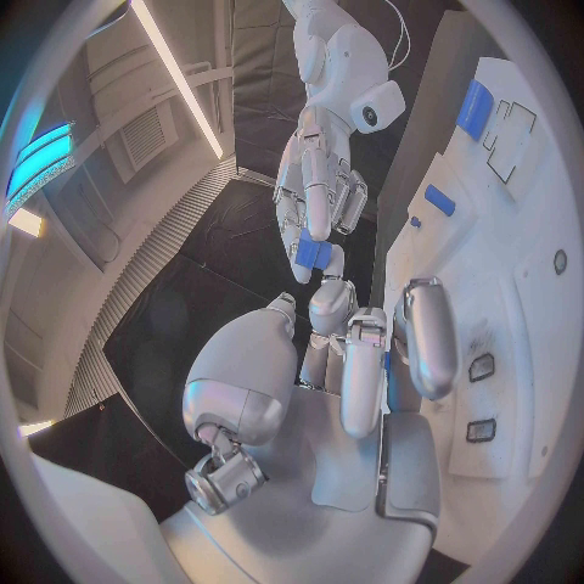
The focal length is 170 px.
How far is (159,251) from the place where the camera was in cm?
98.9

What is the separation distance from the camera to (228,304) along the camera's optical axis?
806 mm

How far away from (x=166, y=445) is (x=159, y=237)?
1.178 m

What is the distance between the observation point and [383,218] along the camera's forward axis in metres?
0.464

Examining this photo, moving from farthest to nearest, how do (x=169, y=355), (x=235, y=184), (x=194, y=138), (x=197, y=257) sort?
1. (x=194, y=138)
2. (x=235, y=184)
3. (x=197, y=257)
4. (x=169, y=355)

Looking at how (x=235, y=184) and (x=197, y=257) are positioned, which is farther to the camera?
(x=235, y=184)

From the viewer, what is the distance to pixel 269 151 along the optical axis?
1.019 metres

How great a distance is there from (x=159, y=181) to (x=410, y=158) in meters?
2.164

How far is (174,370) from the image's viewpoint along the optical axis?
2.078 feet

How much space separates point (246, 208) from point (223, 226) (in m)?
0.203

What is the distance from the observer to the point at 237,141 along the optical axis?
1.038 meters

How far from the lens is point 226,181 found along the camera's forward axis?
4.236 ft

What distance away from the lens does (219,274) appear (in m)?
0.883

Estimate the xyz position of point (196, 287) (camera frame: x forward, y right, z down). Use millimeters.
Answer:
(843, -558, -26)

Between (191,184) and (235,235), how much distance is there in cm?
88.7

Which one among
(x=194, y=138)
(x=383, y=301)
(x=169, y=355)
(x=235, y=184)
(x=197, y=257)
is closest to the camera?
(x=383, y=301)

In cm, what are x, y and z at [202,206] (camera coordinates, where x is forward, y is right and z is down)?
(116.5, -75.6, -57.2)

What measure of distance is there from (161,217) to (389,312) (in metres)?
1.707

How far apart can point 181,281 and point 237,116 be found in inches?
38.74

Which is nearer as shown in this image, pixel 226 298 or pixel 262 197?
pixel 226 298

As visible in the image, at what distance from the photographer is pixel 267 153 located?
1.038 m

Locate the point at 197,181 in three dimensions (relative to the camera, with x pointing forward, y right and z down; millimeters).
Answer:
(1318, -948, -872)
